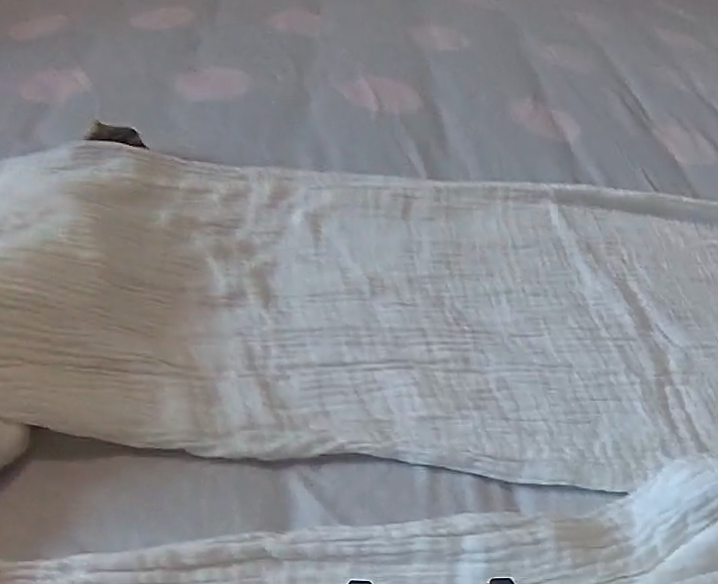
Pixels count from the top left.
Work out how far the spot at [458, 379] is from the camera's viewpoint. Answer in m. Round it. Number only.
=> 0.39
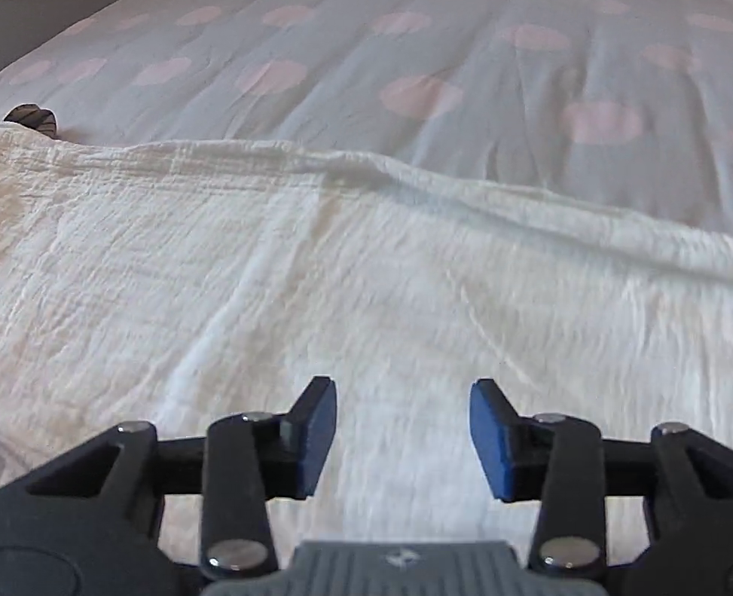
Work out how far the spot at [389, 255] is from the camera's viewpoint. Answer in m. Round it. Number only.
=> 0.32
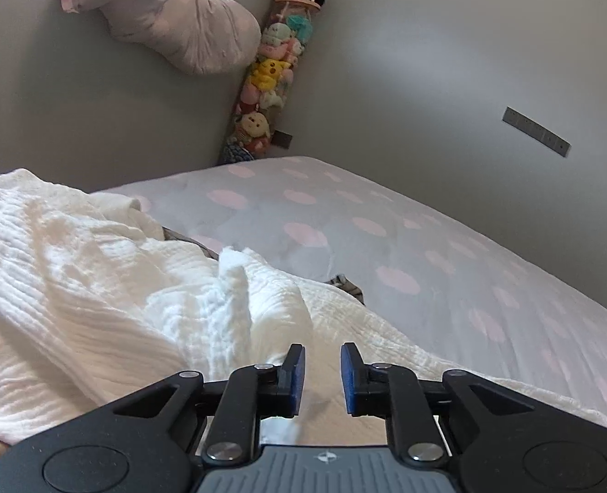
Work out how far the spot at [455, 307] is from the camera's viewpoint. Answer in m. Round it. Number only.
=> 0.45
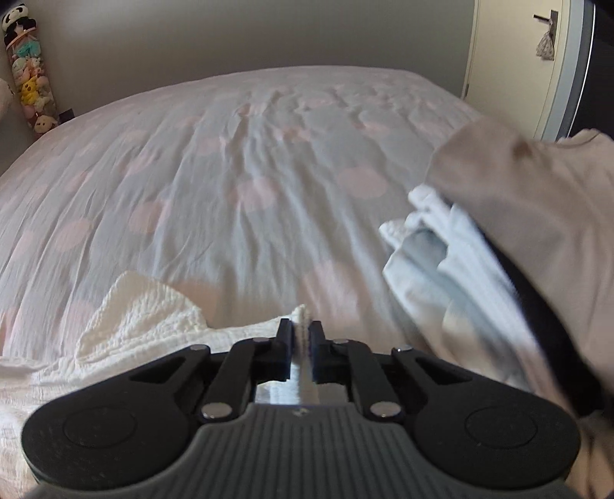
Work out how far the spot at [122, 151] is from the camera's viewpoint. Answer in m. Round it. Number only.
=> 0.49
